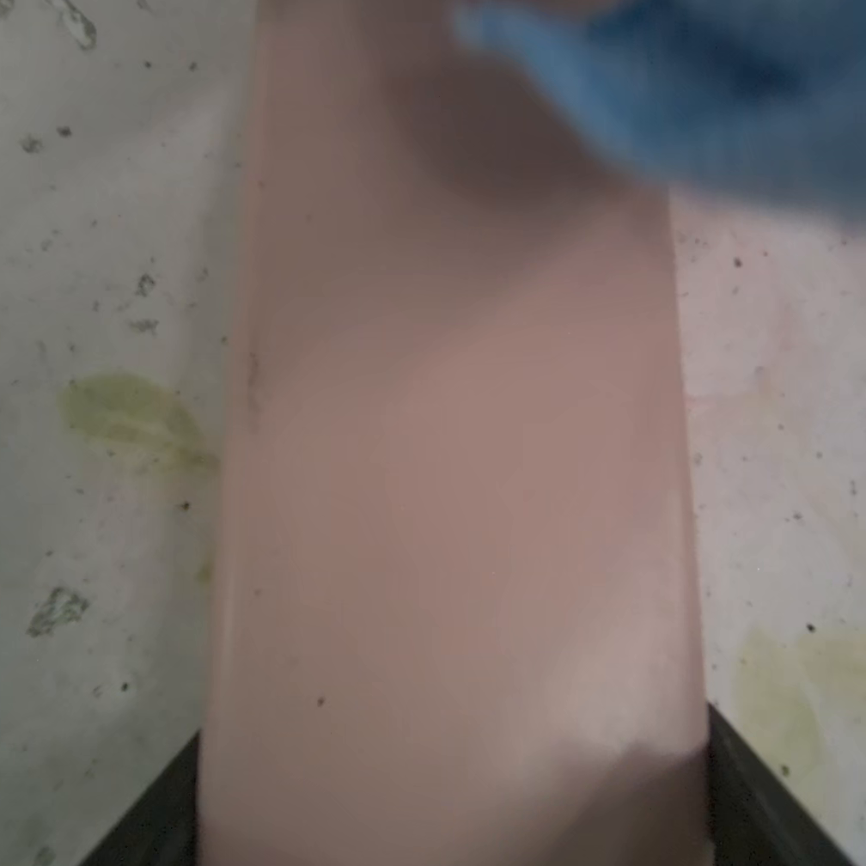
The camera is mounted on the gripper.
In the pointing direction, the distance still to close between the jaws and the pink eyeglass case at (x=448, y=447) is 0.9 cm.
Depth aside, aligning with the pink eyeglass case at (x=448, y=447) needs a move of 0.1 cm left and 4.8 cm up.
